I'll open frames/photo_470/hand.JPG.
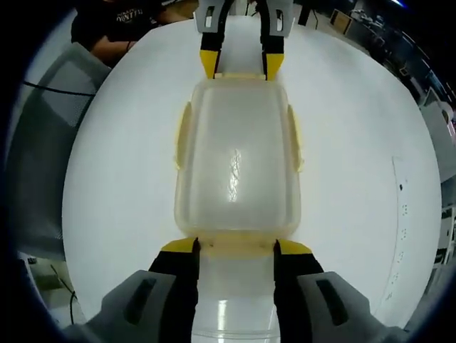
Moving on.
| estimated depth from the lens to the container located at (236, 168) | 5.2 inches |
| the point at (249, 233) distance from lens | 4.6 inches |
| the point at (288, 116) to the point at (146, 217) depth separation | 0.8 inches |
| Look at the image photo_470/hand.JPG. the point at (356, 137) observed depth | 6.0 inches |
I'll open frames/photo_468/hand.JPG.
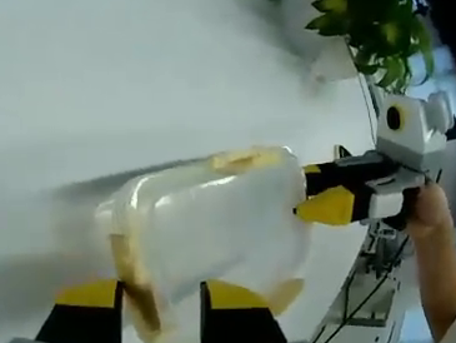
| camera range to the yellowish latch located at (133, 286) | 4.3 inches |
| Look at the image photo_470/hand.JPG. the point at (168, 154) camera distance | 5.7 inches |
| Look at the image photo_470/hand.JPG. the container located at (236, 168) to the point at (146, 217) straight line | 4.0 inches |
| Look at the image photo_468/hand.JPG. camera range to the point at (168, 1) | 9.9 inches |
